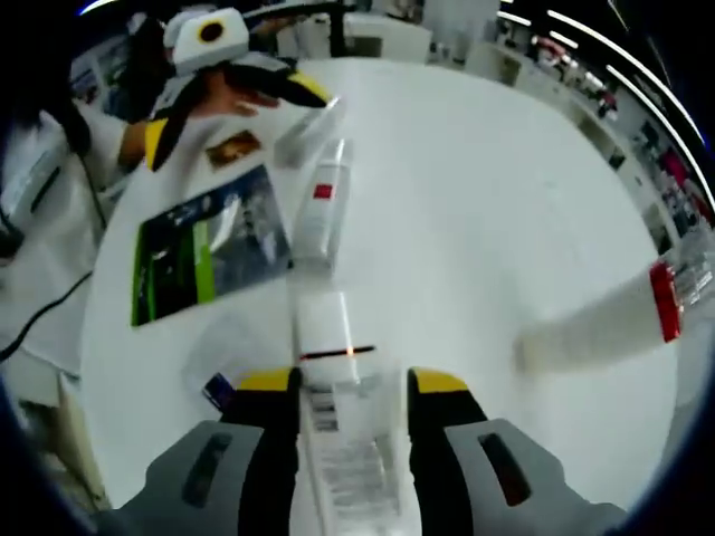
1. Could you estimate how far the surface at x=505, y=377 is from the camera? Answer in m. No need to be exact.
about 0.13 m
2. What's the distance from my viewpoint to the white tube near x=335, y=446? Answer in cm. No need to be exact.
about 9 cm
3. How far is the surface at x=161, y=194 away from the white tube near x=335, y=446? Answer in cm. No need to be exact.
about 30 cm
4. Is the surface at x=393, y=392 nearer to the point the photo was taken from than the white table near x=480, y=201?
yes
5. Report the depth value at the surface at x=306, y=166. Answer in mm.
about 214 mm
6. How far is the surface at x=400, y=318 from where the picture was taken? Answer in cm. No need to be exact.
about 15 cm
